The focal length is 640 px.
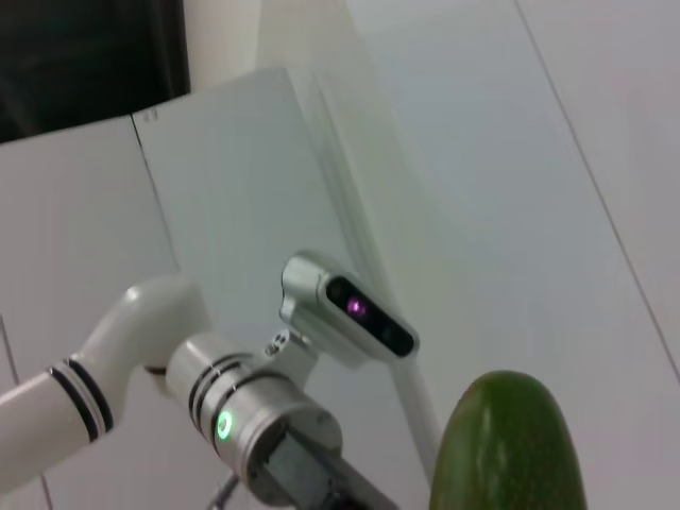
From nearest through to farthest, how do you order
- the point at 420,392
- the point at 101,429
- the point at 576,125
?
the point at 101,429 < the point at 576,125 < the point at 420,392

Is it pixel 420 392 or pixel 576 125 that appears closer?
pixel 576 125

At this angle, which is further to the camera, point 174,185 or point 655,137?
point 174,185

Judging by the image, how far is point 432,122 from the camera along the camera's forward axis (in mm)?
788

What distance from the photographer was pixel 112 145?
1.28m

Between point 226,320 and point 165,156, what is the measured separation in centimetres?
35.0

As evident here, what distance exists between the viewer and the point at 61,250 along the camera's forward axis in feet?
4.05

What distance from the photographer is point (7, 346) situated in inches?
47.15

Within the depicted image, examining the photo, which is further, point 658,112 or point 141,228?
point 141,228

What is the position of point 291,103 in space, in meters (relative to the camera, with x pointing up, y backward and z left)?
(0.308, -1.294, 0.112)

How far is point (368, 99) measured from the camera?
3.206ft

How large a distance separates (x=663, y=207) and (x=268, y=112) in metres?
0.94

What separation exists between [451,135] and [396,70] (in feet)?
0.49

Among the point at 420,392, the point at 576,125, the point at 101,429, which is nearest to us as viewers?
the point at 101,429

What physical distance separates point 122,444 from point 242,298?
0.35 metres

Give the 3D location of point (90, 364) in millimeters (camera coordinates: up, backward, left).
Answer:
(-66, -396, 156)

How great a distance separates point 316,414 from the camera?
1.065ft

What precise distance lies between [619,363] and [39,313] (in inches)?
40.85

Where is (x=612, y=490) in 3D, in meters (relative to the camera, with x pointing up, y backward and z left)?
(-0.224, -0.622, -0.254)

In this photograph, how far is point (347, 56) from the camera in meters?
1.01

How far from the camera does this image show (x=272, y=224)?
1.24m

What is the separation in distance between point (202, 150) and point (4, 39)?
85.47 inches

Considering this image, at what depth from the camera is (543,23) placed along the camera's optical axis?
543 mm
